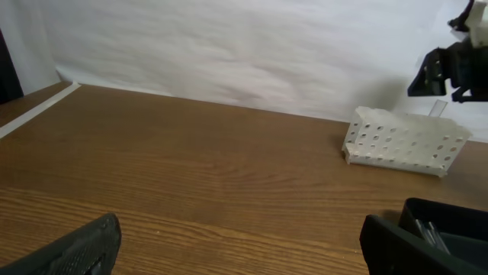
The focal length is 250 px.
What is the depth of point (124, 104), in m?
0.58
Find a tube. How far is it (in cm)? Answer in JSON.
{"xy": [438, 109], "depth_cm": 55.5}
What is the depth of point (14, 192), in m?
0.32
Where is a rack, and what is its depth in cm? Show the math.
Pixel: (403, 141)
Endpoints: (403, 169), (410, 114)
Apparent size = √((410 - 403)² + (169 - 114)²) = 55 px
Actual size ≈ 10.0 cm
Depth = focal length · actual size / apparent size = 250 · 10.0 / 55 = 45.5 cm
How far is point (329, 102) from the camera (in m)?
0.60
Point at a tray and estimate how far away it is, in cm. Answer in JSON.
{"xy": [450, 221], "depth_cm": 32.4}
